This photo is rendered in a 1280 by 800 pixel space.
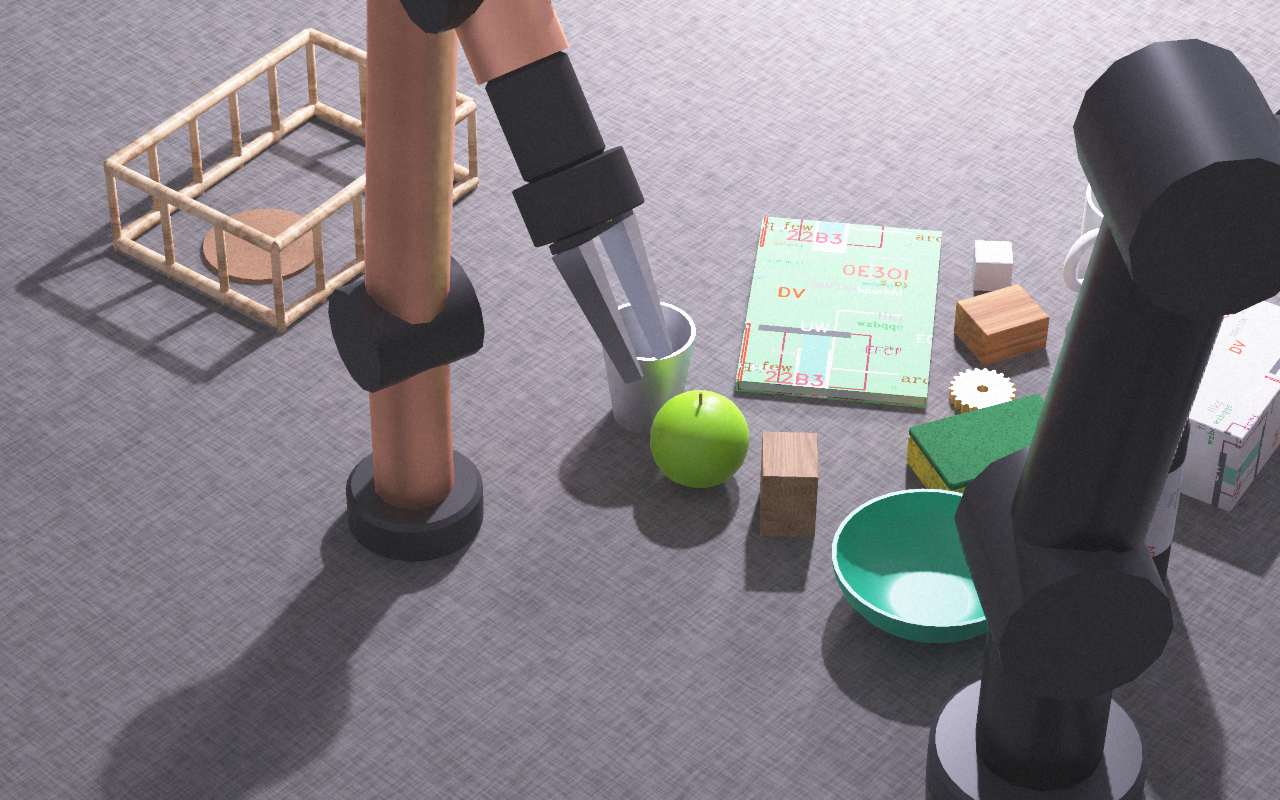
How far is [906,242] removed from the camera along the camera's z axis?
2.438m

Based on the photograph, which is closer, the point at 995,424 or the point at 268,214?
the point at 995,424

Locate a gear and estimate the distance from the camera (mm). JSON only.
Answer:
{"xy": [980, 390], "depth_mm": 2307}

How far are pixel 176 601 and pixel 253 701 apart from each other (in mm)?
115

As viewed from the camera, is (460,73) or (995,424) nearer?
(995,424)

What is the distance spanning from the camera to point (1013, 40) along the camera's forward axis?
2.684 metres

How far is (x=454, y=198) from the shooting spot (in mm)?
2481

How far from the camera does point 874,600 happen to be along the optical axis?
2.128m

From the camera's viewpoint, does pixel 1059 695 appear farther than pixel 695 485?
No

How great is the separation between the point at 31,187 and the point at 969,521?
958 millimetres

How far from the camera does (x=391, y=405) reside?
209.4 centimetres

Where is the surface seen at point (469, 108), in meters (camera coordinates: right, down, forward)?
(-0.136, -0.233, 2.449)

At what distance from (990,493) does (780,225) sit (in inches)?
24.05

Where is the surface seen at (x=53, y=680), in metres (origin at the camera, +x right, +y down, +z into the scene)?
(-0.395, 0.189, 2.067)

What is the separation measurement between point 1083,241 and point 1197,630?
14.43 inches

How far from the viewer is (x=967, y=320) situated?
234.0cm

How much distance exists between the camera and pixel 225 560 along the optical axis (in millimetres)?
2160

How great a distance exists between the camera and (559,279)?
241.4cm
